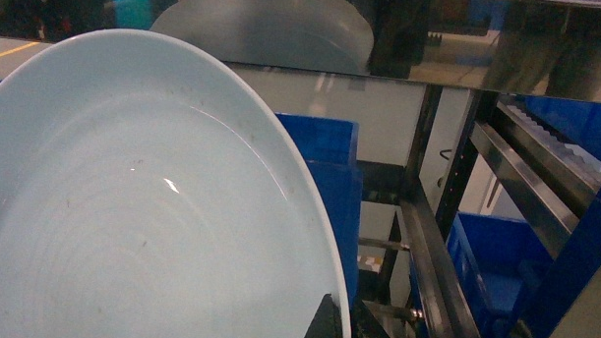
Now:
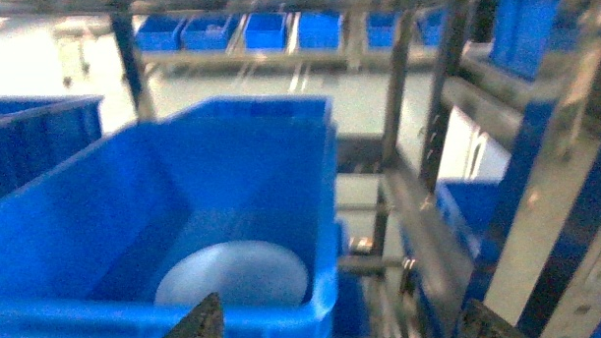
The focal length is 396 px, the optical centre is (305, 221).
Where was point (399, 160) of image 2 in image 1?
[417, 197]
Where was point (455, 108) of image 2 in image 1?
[481, 155]
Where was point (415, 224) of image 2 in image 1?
[425, 268]
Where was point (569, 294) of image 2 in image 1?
out of view
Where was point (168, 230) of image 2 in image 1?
hidden
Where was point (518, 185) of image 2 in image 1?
[548, 316]
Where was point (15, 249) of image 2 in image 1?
hidden
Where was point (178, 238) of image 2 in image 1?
hidden
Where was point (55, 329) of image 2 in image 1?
out of view
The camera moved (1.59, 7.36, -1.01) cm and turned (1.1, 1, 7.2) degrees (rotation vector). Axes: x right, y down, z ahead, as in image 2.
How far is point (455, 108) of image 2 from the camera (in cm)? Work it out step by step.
In image 1: (481, 155)
Lens distortion: small
Without the rotation = (481, 155) rotated by (-1.1, -1, -7.2) degrees = (463, 142)
Parallax in y = 142 - 108 = 34 px
Pixels from centre = 142 - 221 = -79 px
Depth = (focal length × move down - pixels from centre × move ahead) / parallax = (396 × 7.36 - (-79) × (-1.01)) / 34 = (2914.56 - 79.79) / 34 = 2834.77 / 34 = 83.4 cm
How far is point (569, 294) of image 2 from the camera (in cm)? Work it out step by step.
In image 1: out of view, so can't triangulate
Estimated depth ≈ 36.4 cm
